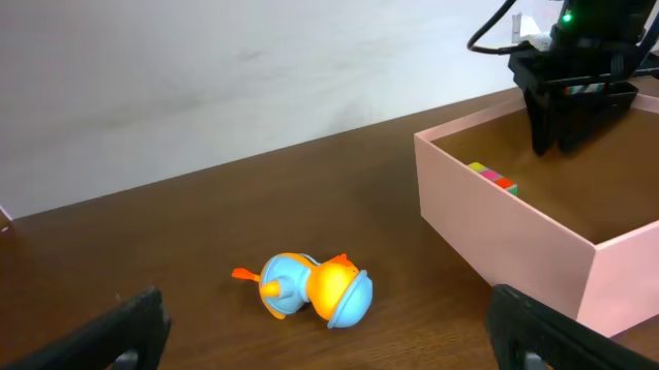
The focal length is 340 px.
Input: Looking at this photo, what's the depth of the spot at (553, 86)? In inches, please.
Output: It's roughly 10.7 inches from the lens.
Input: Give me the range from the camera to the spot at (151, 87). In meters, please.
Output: Close to 0.554 meters.
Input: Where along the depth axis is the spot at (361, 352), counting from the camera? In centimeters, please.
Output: Roughly 25.6 centimeters.
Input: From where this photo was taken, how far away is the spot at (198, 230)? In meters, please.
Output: About 0.457 meters.
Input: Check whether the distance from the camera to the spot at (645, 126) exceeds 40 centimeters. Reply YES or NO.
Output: NO
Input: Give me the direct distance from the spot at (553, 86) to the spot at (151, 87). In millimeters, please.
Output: Around 561 millimeters.
